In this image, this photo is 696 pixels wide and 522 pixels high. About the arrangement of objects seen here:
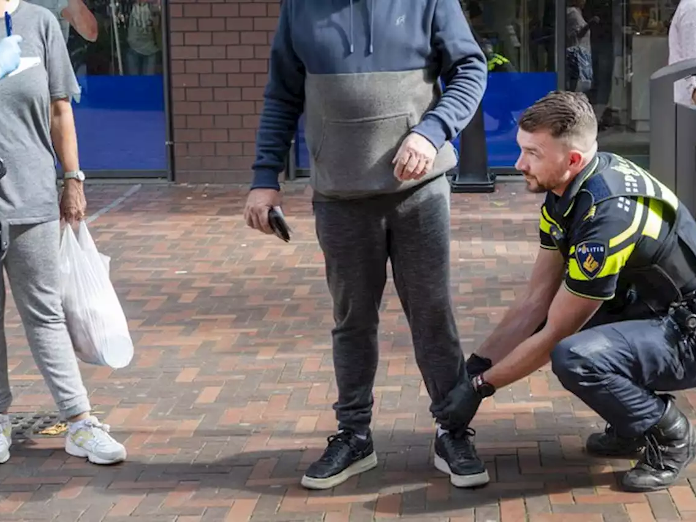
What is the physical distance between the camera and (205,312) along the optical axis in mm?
6922

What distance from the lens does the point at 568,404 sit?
507 cm

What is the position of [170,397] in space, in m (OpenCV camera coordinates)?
(-0.75, 0.57, 5.38)

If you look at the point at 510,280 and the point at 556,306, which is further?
the point at 510,280

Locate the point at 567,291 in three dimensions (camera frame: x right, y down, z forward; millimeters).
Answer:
(673, 93, 3925)

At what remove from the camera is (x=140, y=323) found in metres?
6.71

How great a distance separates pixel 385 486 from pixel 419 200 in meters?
0.97

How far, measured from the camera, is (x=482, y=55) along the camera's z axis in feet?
13.6

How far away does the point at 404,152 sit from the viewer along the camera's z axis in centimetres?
384

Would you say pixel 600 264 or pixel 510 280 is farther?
pixel 510 280

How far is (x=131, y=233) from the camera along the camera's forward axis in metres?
9.32

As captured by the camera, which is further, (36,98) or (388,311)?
(388,311)

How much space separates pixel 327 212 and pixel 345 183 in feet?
0.55

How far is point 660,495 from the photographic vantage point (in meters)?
4.06

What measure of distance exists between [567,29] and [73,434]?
319 inches

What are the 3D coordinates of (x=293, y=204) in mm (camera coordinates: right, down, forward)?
(-437, -452, 10356)

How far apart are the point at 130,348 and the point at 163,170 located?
7.28 meters

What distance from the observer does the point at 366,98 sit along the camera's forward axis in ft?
13.0

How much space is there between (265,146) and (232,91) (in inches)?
285

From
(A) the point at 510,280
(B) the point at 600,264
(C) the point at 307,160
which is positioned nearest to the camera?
(B) the point at 600,264

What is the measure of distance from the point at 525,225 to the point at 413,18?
5.40 m

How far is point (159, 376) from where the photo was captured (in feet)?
18.7

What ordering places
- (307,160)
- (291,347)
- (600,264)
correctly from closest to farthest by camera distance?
(600,264) → (291,347) → (307,160)
